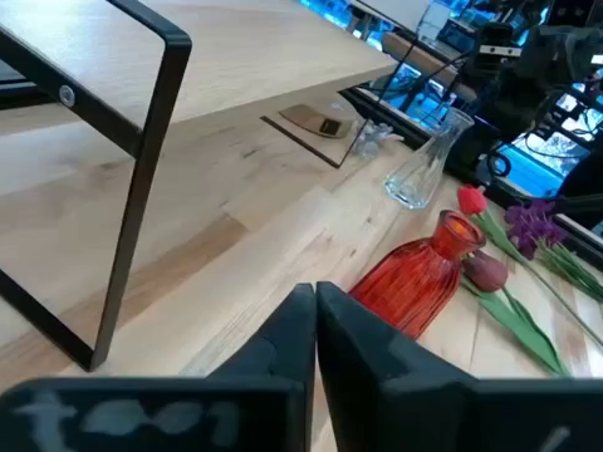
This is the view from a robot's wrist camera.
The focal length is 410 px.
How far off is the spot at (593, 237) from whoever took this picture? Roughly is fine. Approximately 75 cm.
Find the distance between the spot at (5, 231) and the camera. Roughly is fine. Approximately 25 cm.
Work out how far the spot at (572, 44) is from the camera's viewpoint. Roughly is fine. Approximately 46 cm.
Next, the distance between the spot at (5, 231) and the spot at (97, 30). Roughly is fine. Approximately 15 cm.
